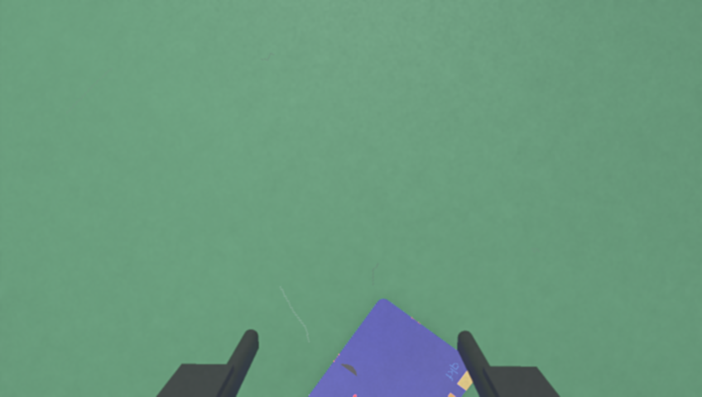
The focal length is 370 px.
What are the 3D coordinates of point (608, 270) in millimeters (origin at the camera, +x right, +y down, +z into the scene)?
(111, 31, 159)

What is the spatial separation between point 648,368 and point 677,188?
0.08 meters

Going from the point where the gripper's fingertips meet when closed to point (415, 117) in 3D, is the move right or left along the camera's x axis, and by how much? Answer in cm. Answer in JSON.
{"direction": "right", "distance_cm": 2.6}

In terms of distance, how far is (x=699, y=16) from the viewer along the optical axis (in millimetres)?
155

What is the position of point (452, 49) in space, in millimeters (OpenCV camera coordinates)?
(44, -65, 159)

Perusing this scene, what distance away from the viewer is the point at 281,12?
6.38 inches

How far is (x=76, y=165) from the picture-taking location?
0.549ft

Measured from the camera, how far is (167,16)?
0.539ft

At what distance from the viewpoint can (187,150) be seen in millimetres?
165

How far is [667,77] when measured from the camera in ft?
0.51

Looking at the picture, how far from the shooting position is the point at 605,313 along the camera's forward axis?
15.9cm

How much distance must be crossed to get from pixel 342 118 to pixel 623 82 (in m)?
0.12

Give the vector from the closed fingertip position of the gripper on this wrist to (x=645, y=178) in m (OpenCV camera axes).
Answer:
(0.123, -0.059, 0.027)

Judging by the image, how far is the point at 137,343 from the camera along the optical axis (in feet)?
0.55

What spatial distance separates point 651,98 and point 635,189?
39mm

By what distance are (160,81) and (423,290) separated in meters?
0.15

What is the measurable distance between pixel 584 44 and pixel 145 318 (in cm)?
22.8

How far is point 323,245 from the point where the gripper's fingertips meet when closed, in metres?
0.05

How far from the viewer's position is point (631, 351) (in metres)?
0.16

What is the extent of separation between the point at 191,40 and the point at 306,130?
0.07 m

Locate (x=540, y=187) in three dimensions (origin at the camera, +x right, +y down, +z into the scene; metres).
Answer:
(0.082, -0.005, 0.159)
